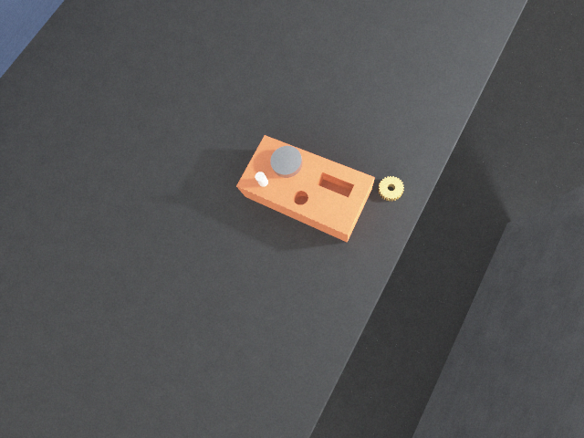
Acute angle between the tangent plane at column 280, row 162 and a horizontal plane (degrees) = 0
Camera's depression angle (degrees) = 72
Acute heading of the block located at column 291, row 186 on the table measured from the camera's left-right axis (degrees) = 27
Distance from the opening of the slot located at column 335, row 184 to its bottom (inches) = 1
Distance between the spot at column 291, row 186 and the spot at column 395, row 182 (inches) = 6
